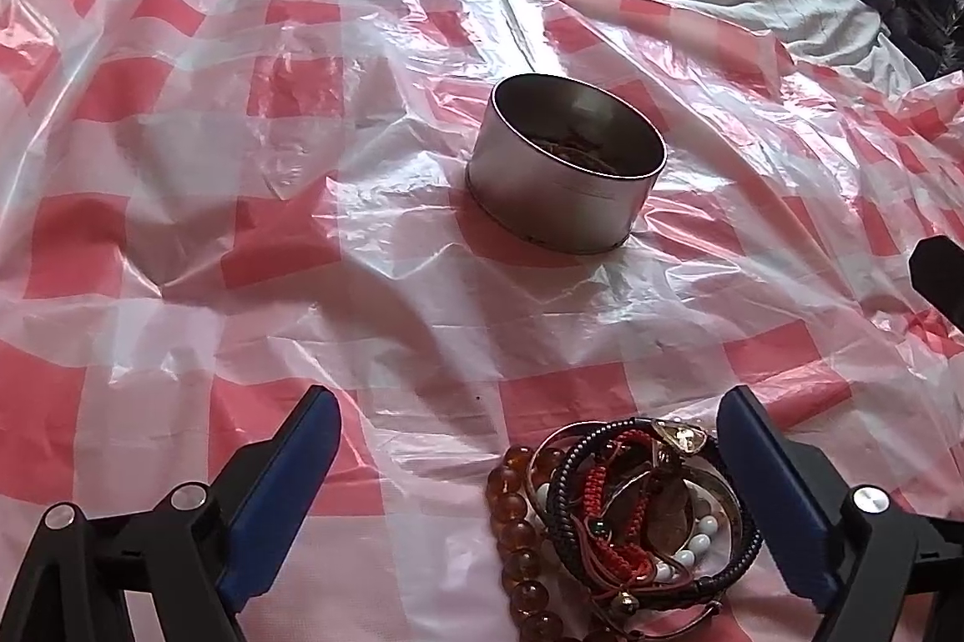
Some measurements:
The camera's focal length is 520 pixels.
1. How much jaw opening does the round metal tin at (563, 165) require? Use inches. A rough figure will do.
roughly 3 inches
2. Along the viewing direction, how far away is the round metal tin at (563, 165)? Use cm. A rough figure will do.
roughly 22 centimeters
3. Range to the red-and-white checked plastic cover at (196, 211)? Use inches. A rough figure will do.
roughly 8 inches
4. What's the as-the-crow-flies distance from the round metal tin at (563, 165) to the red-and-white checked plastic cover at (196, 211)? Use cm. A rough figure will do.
roughly 17 centimeters
